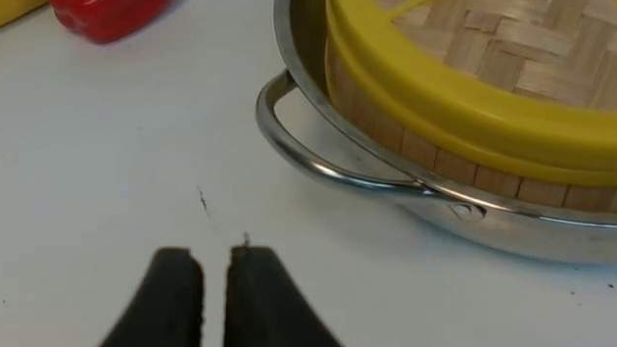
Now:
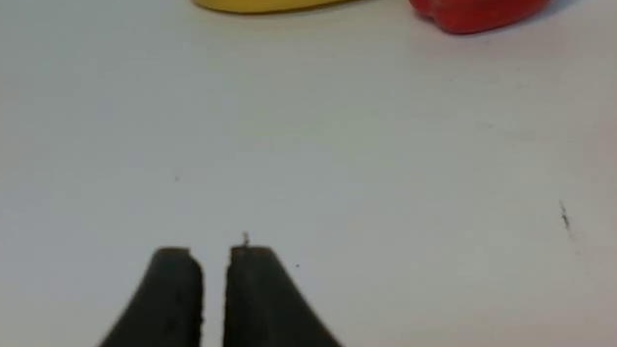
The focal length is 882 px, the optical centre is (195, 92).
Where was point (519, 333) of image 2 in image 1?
hidden
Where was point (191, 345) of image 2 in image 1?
on the gripper
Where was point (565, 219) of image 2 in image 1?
[202, 203]
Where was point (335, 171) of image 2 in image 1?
[21, 203]
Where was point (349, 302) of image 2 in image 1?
[49, 324]
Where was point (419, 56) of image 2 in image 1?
[76, 71]
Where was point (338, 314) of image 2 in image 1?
[42, 337]
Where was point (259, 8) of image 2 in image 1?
out of view
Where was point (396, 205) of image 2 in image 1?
[75, 224]
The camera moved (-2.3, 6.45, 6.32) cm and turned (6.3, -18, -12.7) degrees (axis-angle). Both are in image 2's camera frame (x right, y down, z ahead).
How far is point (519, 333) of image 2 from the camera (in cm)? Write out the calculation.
Same point in image 1: hidden, so can't triangulate
Depth by eye ≈ 28.8 cm
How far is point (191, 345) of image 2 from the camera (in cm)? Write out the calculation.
Same point in image 1: it moves with the camera, so can't triangulate
Depth by eye ≈ 9.2 cm
